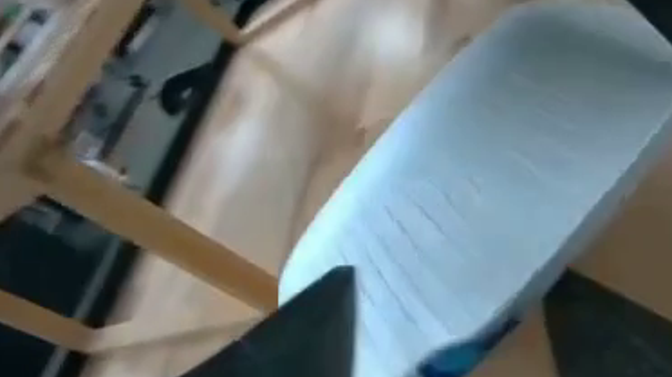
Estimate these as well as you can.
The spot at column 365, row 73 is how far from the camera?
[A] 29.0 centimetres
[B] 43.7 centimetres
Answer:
[B]
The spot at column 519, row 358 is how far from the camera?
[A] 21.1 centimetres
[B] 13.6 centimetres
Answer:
[A]
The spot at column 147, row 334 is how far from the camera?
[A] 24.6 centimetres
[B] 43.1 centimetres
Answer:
[B]
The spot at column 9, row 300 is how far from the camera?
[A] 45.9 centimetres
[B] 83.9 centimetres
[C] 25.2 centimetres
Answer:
[A]
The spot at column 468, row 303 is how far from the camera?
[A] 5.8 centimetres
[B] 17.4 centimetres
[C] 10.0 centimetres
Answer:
[C]
